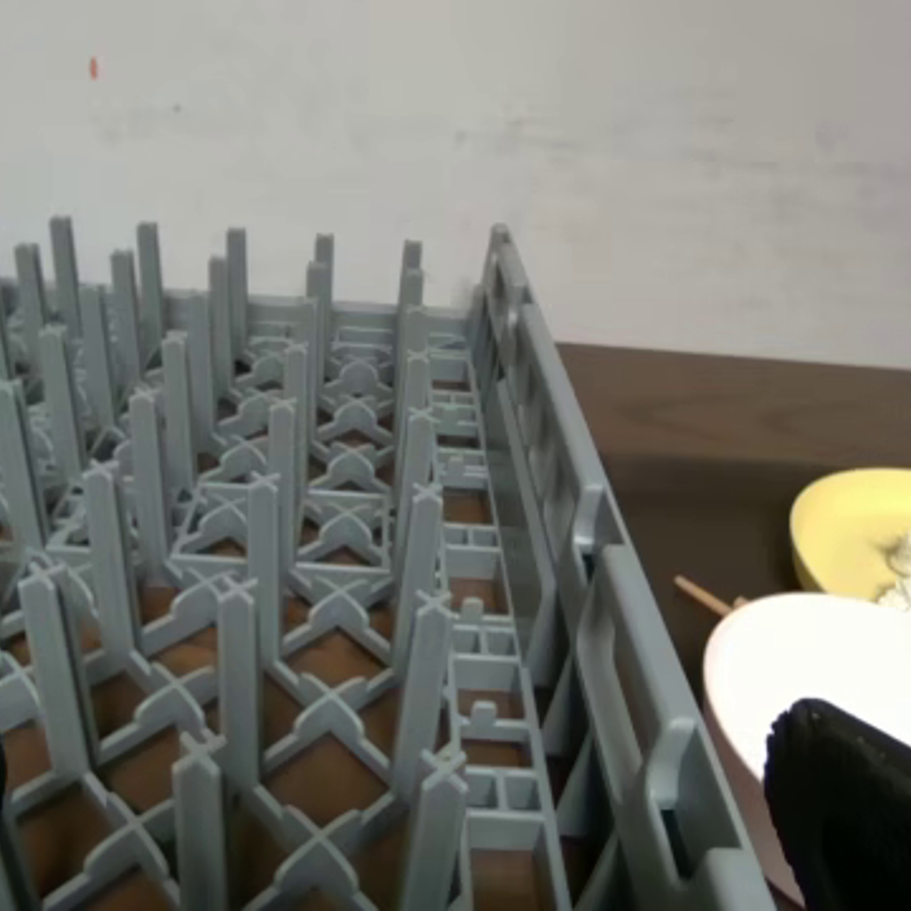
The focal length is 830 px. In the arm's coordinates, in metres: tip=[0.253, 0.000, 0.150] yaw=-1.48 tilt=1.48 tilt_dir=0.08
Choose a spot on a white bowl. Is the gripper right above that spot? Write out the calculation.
White bowl: pixel (821, 646)
Where the gripper would land: below the picture
Offset right in the picture ≈ 0.174 m
Offset up in the picture ≈ 0.155 m
Picture right, in the arm's axes = (cos(yaw), sin(yaw)) = (cos(-1.48), sin(-1.48)) = (0.091, -0.996)
Picture up, in the arm's axes = (-sin(yaw), cos(yaw)) = (0.996, 0.091)
Move = offset right · picture right + offset up · picture up = 0.174 · (0.091, -0.996) + 0.155 · (0.996, 0.091) = (0.170, -0.159) m
Goal = tip + move = (0.253, 0.000) + (0.170, -0.159) = (0.423, -0.159) m
Length of the move = √(0.170² + (-0.159)²) = 0.233 m
Lined up (within 0.02 m)? 0.233 ≥ 0.02, so no
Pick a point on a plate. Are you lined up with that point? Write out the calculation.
Plate: pixel (866, 504)
Where the gripper would land: below the picture
Offset right in the picture ≈ 0.267 m
Offset up in the picture ≈ 0.285 m
Picture right, in the arm's axes = (cos(yaw), sin(yaw)) = (cos(-1.48), sin(-1.48)) = (0.091, -0.996)
Picture up, in the arm's axes = (-sin(yaw), cos(yaw)) = (0.996, 0.091)
Move = offset right · picture right + offset up · picture up = 0.267 · (0.091, -0.996) + 0.285 · (0.996, 0.091) = (0.308, -0.240) m
Goal = tip + move = (0.253, 0.000) + (0.308, -0.240) = (0.561, -0.240) m
Length of the move = √(0.308² + (-0.240)²) = 0.390 m
Lined up (within 0.02 m)? 0.390 ≥ 0.02, so no
